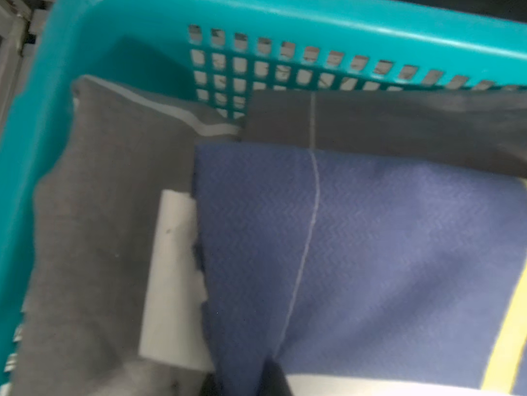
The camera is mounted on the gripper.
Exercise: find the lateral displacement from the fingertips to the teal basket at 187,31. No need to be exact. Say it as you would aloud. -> left: one inch
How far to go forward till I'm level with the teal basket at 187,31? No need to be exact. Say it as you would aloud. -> four inches
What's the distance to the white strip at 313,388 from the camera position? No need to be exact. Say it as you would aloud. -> four inches
